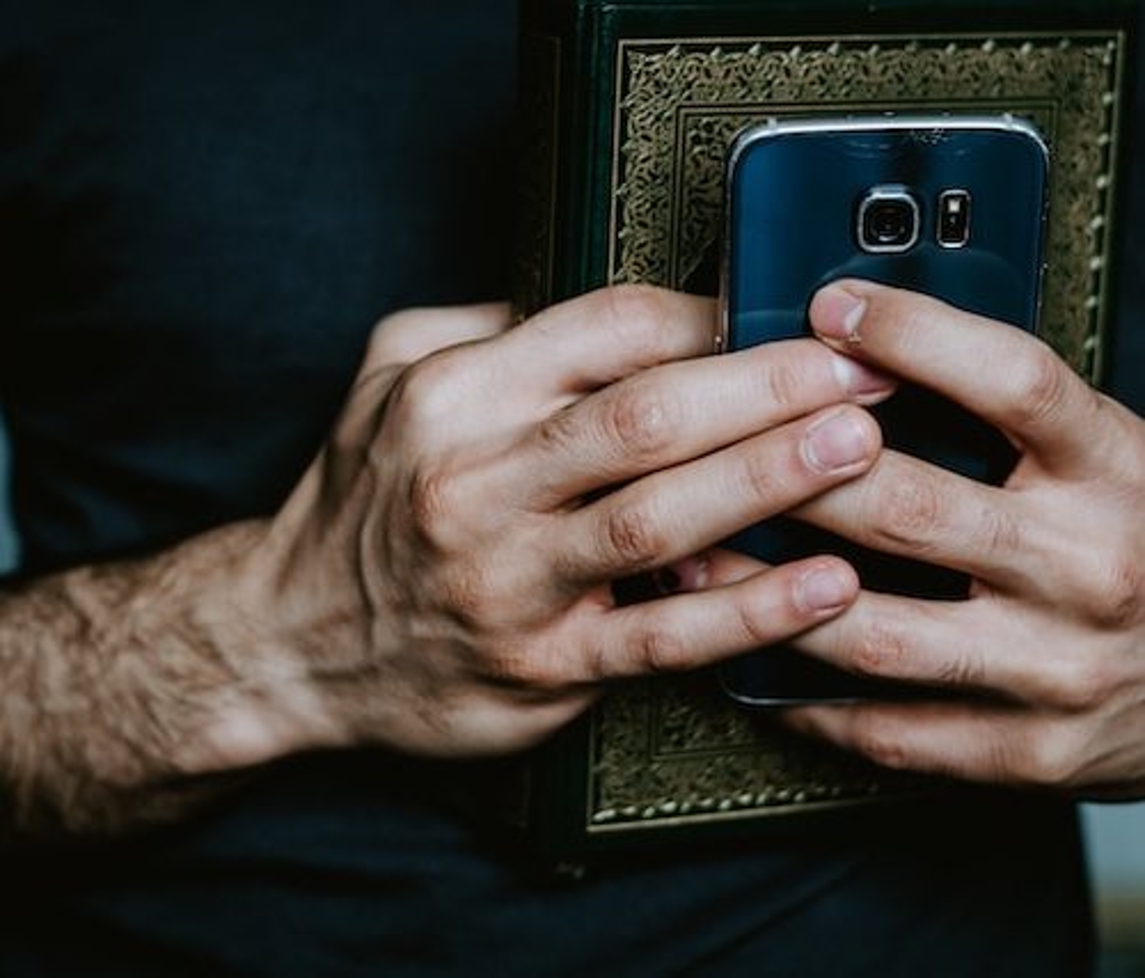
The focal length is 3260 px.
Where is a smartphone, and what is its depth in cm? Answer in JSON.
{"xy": [896, 239], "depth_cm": 78.2}
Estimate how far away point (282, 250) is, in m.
0.92
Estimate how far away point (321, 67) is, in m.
0.92
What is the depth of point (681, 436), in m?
0.75
